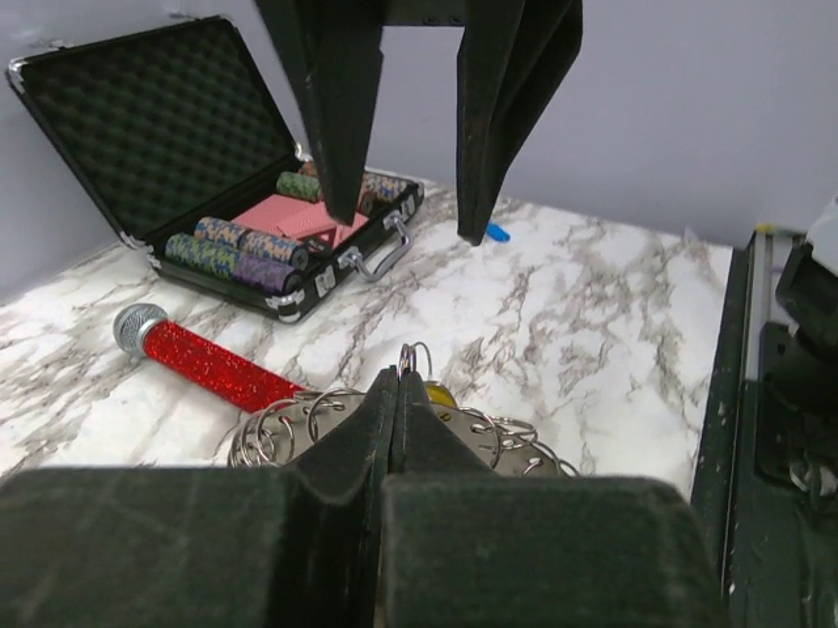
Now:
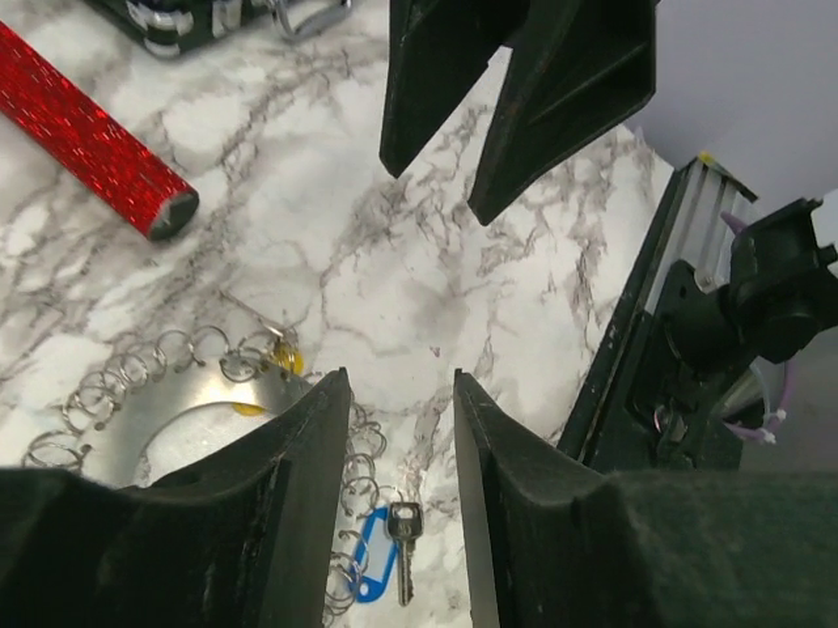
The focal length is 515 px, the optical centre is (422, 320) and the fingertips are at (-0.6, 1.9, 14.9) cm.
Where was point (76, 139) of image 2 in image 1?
[245, 389]
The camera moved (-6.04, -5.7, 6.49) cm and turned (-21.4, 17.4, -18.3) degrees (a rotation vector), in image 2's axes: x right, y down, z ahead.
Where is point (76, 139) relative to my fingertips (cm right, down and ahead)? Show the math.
Match in image 1: (245, 389)
Lens distortion: small
Corrected for the turn = (245, 389) rotated by (21.4, -17.4, 18.3) degrees = (48, 87)
Shift in y = 87 - 139 = -52 px
Pixels from centre = 87 - 320 = -233 px
Depth = (focal length * move down - pixels from centre * move ahead) / shift = (515 * (-5.7) - (-233) * 6.49) / (-52) = (-2935.5 - (-1512.17)) / (-52) = -1423.33 / (-52) = 27.4 cm
Right of the camera ≈ -18.7 cm
Down from the camera ≈ -9.8 cm
From the fingertips = (right, down, depth) - fingertips = (-18.7, -9.8, 27.4) - (-0.6, 1.9, 14.9) = (-18.1, -11.7, 12.5) cm
Between the fingers? no
